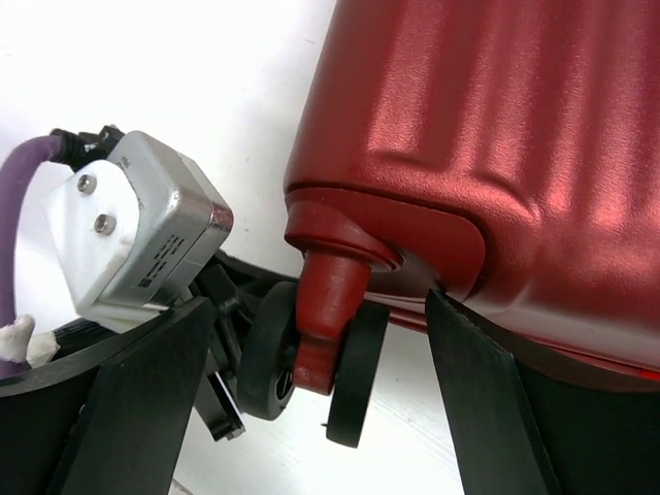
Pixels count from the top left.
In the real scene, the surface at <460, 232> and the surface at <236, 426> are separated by 14 cm, point to point.
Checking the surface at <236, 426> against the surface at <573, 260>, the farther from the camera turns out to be the surface at <236, 426>.
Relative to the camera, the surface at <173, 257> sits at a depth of 12 cm.
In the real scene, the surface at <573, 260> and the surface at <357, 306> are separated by 7 cm, point to point.
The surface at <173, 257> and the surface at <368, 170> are 7 cm apart.
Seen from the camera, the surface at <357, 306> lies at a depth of 14 cm.
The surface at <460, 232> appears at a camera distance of 13 cm.
